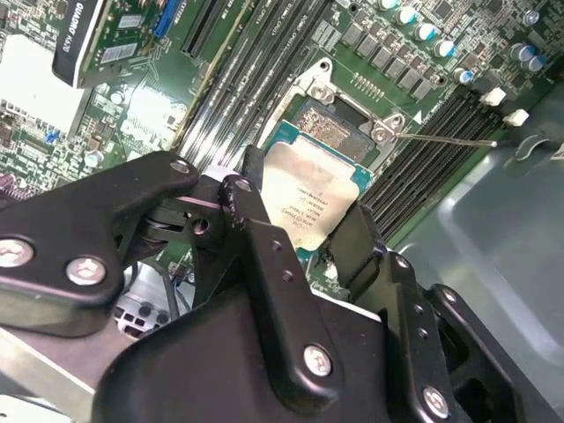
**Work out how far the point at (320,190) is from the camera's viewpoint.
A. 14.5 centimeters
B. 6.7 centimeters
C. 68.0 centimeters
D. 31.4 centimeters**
A

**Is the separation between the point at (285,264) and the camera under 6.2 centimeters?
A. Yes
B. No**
B

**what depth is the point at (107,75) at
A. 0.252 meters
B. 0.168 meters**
B

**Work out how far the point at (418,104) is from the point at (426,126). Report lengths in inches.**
0.6 inches

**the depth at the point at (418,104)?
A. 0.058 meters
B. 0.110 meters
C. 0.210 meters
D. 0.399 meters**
C

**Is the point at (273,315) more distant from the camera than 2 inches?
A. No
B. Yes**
B

